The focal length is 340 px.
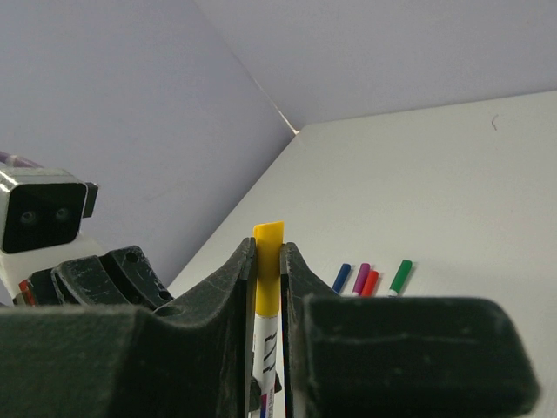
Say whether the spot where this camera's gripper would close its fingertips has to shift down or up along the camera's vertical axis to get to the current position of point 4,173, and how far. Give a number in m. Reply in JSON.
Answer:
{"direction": "up", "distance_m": 0.034}

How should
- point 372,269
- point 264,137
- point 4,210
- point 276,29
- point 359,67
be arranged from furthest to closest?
point 264,137
point 276,29
point 359,67
point 372,269
point 4,210

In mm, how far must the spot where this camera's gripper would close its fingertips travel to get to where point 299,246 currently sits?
403

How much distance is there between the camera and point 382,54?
1.891 ft

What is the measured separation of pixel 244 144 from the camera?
0.85m

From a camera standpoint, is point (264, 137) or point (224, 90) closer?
point (224, 90)

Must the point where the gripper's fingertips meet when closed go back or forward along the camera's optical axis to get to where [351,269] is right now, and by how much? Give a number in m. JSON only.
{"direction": "forward", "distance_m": 0.302}

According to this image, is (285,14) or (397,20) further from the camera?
(285,14)

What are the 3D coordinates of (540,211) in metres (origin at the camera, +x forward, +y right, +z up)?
(0.352, 0.265, -0.005)

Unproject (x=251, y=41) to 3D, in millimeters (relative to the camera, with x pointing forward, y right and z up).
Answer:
(739, -72, 358)

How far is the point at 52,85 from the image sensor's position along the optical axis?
60.8cm

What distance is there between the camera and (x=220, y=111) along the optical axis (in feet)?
2.64

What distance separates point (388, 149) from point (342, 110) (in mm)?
205

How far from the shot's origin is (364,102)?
693 mm

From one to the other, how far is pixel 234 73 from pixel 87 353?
0.86 m

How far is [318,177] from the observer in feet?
2.18

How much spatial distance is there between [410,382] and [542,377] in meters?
0.32

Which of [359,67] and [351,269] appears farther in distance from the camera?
[359,67]

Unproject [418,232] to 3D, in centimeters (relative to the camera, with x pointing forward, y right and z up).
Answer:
(42.8, 16.7, -3.3)

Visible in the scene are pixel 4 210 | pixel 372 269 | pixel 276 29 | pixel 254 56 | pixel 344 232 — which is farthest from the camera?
pixel 254 56

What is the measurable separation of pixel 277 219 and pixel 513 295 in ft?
1.34

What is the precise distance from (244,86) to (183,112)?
0.569ft

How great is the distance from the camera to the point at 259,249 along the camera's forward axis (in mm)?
146

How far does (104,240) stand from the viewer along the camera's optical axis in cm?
68.4

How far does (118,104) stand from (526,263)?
28.00 inches

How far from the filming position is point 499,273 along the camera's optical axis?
33.3 centimetres

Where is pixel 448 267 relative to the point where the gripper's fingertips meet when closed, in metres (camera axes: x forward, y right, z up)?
(0.221, 0.181, -0.050)
